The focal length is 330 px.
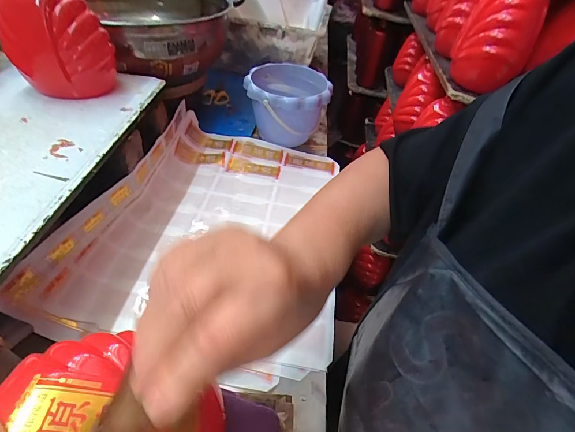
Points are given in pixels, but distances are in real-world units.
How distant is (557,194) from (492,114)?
7.9 cm

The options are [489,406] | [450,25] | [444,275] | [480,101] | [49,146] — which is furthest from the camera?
[450,25]

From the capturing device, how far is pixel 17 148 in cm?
36.2

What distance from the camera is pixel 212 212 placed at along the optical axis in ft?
1.676

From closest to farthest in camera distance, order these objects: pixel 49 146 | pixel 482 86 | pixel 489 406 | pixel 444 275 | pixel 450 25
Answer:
1. pixel 489 406
2. pixel 444 275
3. pixel 49 146
4. pixel 482 86
5. pixel 450 25

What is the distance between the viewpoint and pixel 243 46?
0.874 meters

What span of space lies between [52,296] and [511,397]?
1.353ft

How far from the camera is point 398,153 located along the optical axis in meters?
0.347

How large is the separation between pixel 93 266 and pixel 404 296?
358 millimetres

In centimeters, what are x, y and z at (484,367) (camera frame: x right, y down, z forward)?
(10.9, 8.4, 18.3)

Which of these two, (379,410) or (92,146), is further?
(92,146)

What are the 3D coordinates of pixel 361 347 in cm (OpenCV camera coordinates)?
(6.1, 10.9, 27.2)

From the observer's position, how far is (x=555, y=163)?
0.197 m

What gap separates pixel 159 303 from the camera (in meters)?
0.158

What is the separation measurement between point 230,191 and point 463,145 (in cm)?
37.6

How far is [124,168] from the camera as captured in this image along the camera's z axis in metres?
0.418

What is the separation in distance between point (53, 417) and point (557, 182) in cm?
29.9

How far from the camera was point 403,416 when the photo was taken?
8.20 inches

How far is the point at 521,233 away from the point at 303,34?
2.792 ft

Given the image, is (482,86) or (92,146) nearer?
(92,146)

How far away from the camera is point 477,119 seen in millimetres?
254

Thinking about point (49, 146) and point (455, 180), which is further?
point (49, 146)

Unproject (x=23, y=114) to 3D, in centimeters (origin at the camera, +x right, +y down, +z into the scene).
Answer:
(-32.6, -12.5, 40.7)
